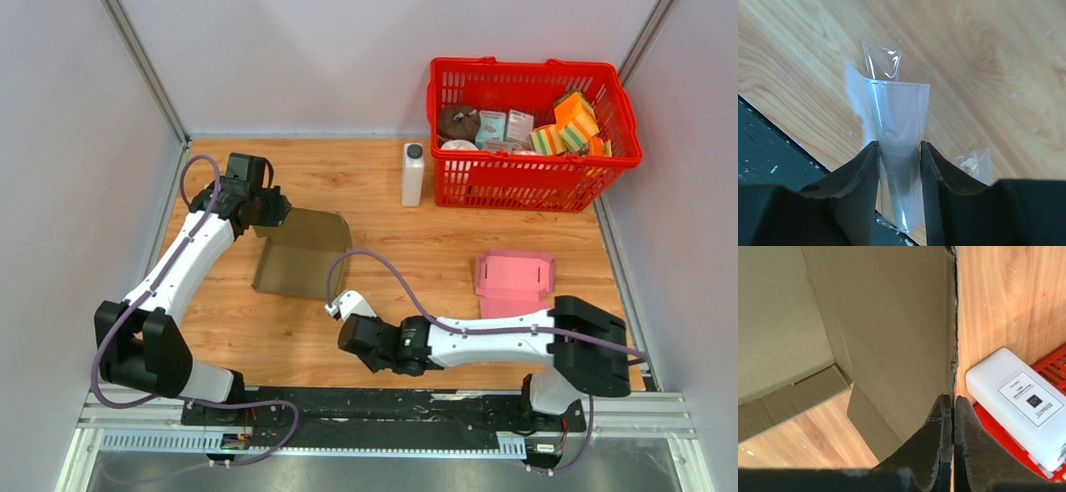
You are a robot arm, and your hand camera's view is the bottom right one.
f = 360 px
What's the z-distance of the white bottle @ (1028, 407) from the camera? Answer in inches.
16.3 inches

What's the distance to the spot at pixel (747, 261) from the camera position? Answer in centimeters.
24.5 centimeters

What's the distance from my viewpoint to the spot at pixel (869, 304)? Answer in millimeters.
199 millimeters

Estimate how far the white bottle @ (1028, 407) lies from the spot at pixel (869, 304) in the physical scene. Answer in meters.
0.287 meters

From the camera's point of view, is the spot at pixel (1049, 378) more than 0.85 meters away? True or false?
false

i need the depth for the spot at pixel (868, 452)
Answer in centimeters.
46.6 centimeters

